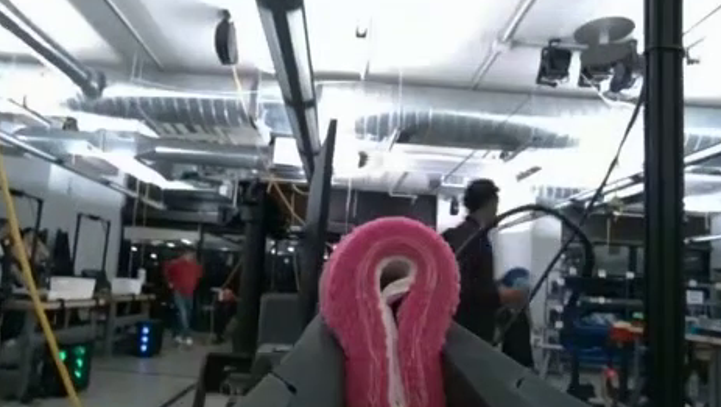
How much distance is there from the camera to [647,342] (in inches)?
24.78

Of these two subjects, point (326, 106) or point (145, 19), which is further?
point (326, 106)

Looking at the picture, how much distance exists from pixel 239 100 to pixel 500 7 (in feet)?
7.848

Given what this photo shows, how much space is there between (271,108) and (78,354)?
10.324ft

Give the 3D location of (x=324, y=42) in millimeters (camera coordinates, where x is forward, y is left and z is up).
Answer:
(4017, 286, 1246)

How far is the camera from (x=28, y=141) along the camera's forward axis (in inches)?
214.70

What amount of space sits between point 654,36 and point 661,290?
0.326 metres

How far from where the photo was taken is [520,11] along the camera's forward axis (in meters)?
3.588

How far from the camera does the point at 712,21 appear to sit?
11.786 feet

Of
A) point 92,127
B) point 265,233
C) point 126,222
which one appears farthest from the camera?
point 126,222

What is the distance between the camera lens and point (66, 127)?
205.77 inches

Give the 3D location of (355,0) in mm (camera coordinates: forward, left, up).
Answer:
(3570, 39, 1388)

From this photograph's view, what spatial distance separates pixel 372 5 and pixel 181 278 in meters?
3.901

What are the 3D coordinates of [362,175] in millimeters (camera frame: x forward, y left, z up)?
(5685, -9, 304)

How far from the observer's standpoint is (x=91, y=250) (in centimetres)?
567.6

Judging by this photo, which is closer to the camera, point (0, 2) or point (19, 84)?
point (0, 2)

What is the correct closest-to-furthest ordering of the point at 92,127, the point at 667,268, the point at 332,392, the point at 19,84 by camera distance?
the point at 332,392
the point at 667,268
the point at 19,84
the point at 92,127

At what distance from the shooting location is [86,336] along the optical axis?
16.926 feet

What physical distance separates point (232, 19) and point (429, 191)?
299.1 cm

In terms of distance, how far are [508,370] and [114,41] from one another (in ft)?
15.916

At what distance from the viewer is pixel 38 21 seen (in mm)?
3968

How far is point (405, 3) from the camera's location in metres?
3.576
